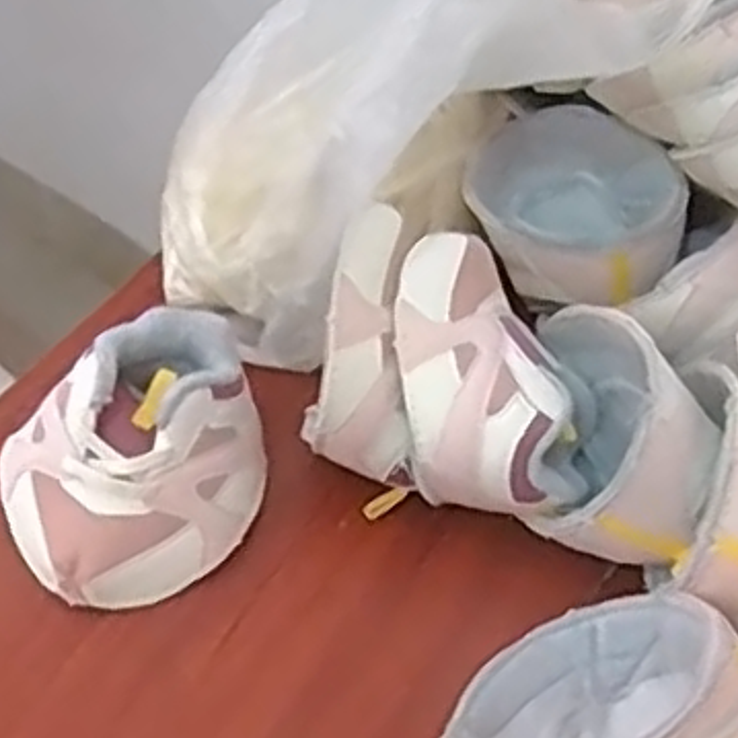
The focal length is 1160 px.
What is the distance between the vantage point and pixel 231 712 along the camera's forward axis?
1.615ft

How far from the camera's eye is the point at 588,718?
481 mm

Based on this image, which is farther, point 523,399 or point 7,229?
point 7,229

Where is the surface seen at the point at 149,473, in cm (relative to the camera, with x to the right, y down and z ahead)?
(-9.6, 4.6, 51.3)

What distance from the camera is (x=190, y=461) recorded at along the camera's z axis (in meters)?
0.52

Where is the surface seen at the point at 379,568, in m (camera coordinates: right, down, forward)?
(0.005, 0.091, 0.536)

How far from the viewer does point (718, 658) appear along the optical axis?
1.374 ft

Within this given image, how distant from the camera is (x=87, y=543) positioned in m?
0.51

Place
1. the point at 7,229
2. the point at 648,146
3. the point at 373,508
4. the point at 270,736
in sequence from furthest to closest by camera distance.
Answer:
1. the point at 7,229
2. the point at 648,146
3. the point at 373,508
4. the point at 270,736

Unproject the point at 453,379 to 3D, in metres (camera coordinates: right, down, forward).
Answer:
(0.036, 0.004, 0.496)

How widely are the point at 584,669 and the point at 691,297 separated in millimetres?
178

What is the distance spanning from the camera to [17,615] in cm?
51.0

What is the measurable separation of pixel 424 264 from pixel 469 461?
3.63 inches

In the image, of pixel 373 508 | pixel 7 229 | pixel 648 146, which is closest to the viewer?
pixel 373 508

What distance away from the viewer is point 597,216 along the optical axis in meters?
0.63

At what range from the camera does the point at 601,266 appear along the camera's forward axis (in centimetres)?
56.8

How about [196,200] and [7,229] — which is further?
[7,229]

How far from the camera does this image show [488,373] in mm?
499

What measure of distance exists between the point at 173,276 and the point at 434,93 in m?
0.18

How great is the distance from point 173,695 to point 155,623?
0.03 m

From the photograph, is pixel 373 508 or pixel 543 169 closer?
pixel 373 508

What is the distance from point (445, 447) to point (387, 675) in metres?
0.10

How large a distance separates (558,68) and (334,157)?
111 mm
